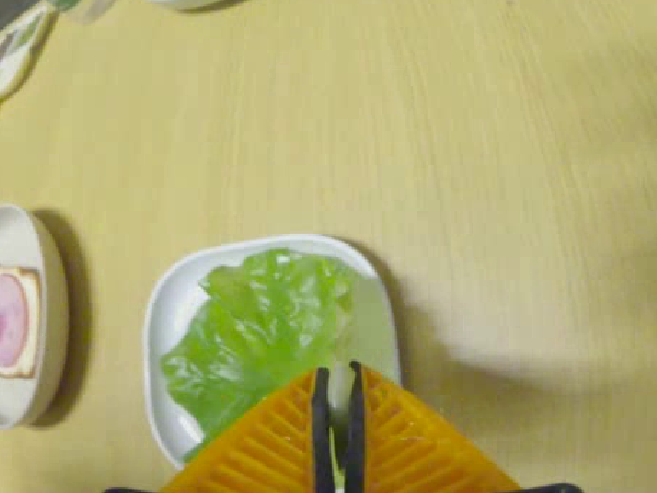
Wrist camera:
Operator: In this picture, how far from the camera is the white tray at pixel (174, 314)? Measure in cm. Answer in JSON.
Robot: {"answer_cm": 25.6}
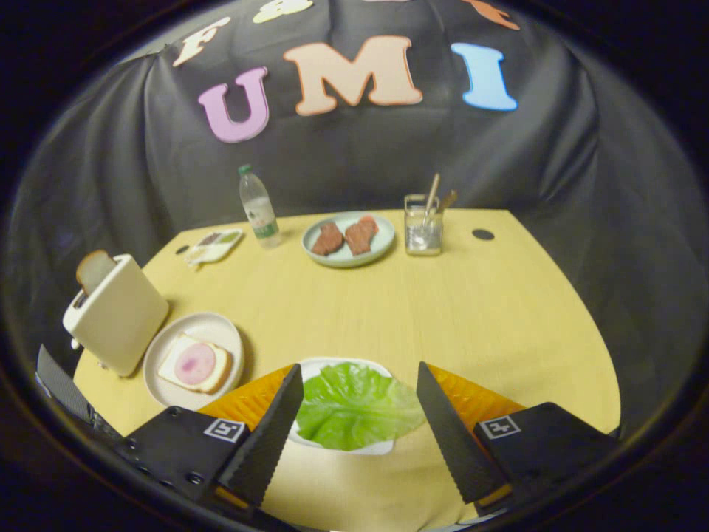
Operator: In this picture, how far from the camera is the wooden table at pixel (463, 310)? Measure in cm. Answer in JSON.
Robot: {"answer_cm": 35.6}
